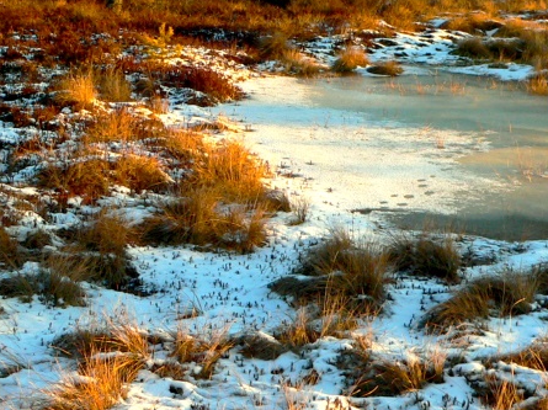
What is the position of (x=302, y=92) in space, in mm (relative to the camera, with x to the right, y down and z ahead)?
(471, -1889, 14390)

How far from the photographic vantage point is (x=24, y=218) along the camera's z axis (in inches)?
291

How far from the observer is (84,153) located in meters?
9.42

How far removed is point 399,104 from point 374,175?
4230 millimetres

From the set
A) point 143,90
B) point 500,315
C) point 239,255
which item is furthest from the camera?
point 143,90

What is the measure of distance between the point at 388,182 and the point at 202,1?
16.1 meters

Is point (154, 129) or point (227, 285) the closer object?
point (227, 285)

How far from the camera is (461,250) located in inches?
284

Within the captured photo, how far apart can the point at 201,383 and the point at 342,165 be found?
5.41m

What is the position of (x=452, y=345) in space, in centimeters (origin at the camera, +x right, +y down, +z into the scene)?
(108, 84, 549)

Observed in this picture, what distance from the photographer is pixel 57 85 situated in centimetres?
1277

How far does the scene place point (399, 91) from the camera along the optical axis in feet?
48.1

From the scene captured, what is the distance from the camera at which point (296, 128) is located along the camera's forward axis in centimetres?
1170

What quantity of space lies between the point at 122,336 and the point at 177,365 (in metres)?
0.38

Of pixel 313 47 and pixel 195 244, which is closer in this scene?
pixel 195 244

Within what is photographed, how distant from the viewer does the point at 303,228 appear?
25.5 feet

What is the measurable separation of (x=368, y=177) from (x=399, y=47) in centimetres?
1009

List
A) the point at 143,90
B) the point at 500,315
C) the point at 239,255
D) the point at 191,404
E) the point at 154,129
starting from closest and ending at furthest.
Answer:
1. the point at 191,404
2. the point at 500,315
3. the point at 239,255
4. the point at 154,129
5. the point at 143,90

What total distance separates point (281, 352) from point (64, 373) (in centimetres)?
133

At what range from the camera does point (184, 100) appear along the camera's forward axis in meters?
13.0

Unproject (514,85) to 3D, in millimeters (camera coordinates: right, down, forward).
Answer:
(4211, -2132, 15493)

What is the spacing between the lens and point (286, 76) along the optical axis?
1592 centimetres

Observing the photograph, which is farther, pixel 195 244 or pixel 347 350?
pixel 195 244
